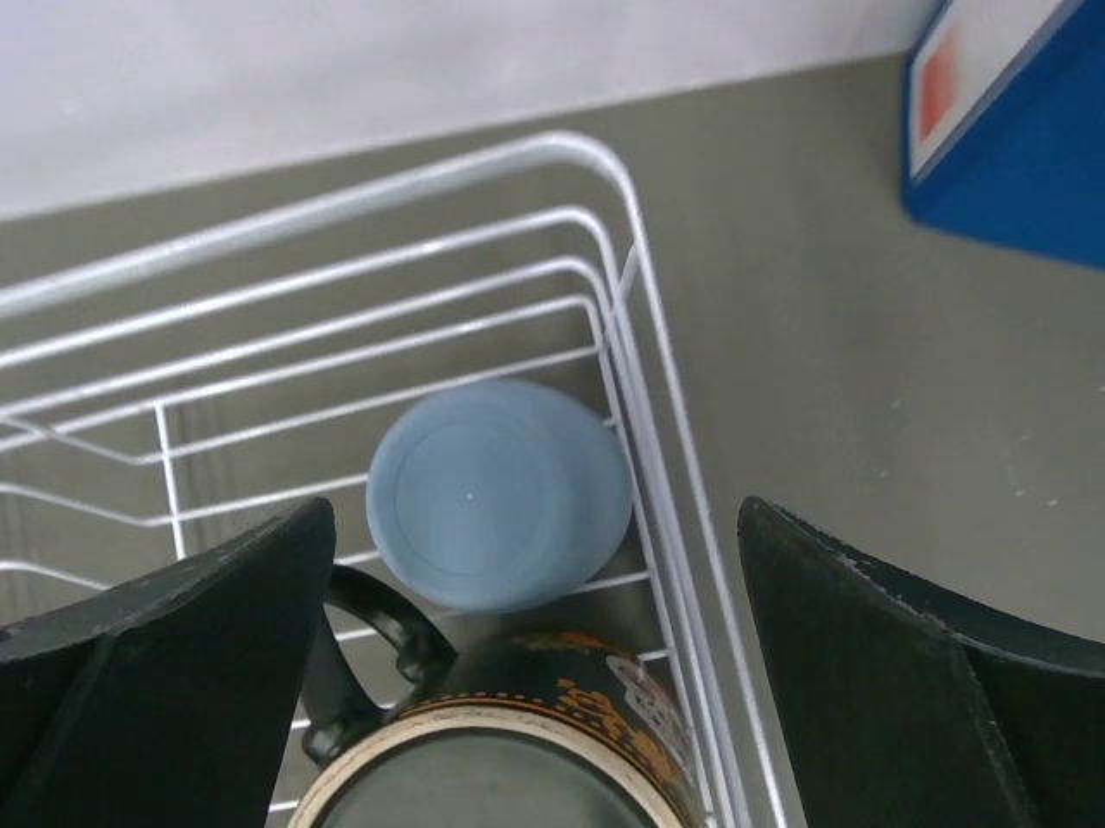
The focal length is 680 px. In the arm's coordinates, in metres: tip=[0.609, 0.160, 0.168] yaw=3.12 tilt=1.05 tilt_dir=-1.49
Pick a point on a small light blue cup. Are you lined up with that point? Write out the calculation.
Small light blue cup: pixel (501, 495)
Going straight down, the gripper lands at: (541, 512)
Error right in the image ~ -0.010 m
Error up in the image ~ 0.004 m
Image right, in the arm's axes = (cos(yaw), sin(yaw)) = (cos(3.12), sin(3.12)) = (-1.000, 0.022)
Image up, in the arm's axes = (-sin(yaw), cos(yaw)) = (-0.022, -1.000)
Move = error right * image right + error up * image up = -0.010 * (-1.000, 0.022) + 0.004 * (-0.022, -1.000) = (0.010, -0.004) m
Goal = tip + move = (0.609, 0.160) + (0.010, -0.004) = (0.619, 0.156) m
Distance to move = sqrt(0.010**2 + (-0.004)**2) = 0.011 m
Lined up (within 0.02 m)? 0.011 < 0.02, so yes
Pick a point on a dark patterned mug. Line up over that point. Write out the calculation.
Dark patterned mug: pixel (527, 728)
Going straight down, the gripper lands at: (541, 512)
Error right in the image ~ -0.003 m
Error up in the image ~ -0.047 m
Image right, in the arm's axes = (cos(yaw), sin(yaw)) = (cos(3.12), sin(3.12)) = (-1.000, 0.022)
Image up, in the arm's axes = (-sin(yaw), cos(yaw)) = (-0.022, -1.000)
Move = error right * image right + error up * image up = -0.003 * (-1.000, 0.022) + (-0.047) * (-0.022, -1.000) = (0.004, 0.047) m
Goal = tip + move = (0.609, 0.160) + (0.004, 0.047) = (0.613, 0.207) m
Distance to move = sqrt(0.004**2 + 0.047**2) = 0.047 m
Lined up before moving (within 0.02 m)? 0.047 >= 0.02, so no
